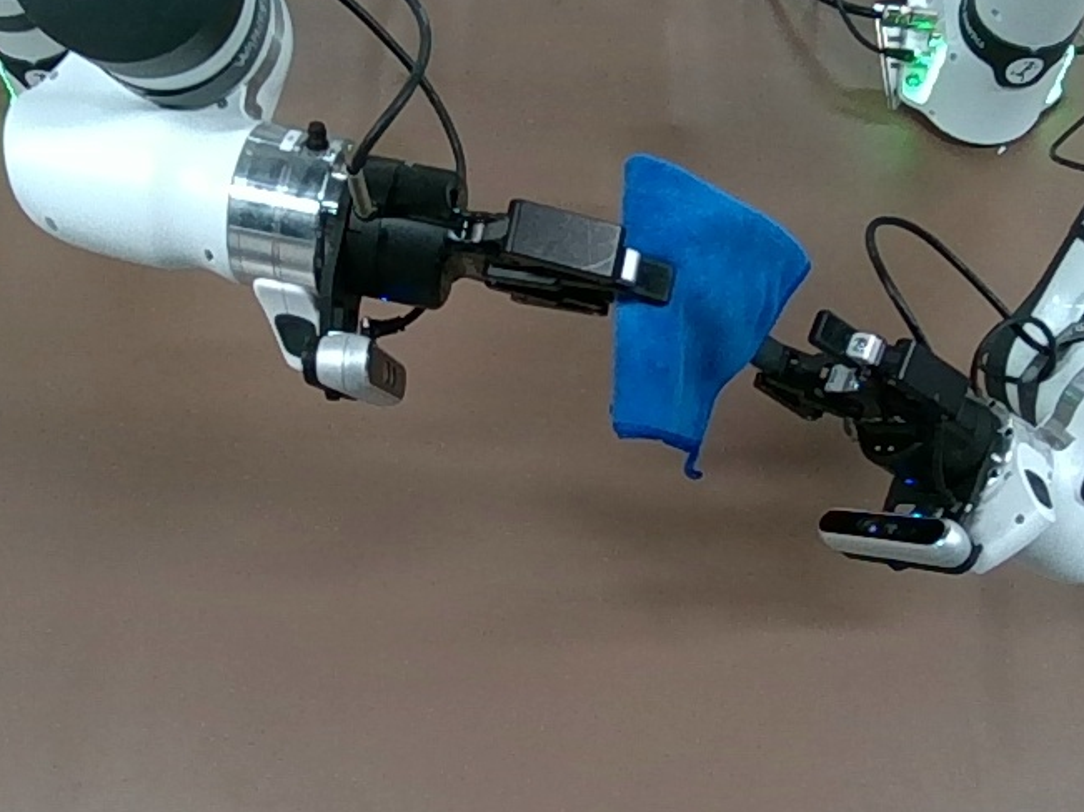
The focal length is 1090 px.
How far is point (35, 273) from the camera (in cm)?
125.2
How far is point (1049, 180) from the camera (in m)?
1.26
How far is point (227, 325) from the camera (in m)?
1.22
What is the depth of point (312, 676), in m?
1.08
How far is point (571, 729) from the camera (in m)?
1.06
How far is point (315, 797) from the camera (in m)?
1.04
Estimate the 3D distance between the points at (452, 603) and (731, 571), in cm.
28.8
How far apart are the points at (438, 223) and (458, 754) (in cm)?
64.0
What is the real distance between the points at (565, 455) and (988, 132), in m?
0.63
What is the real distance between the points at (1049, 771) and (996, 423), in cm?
46.0
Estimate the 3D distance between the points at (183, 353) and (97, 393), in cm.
10.3
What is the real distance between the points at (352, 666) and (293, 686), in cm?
6.0
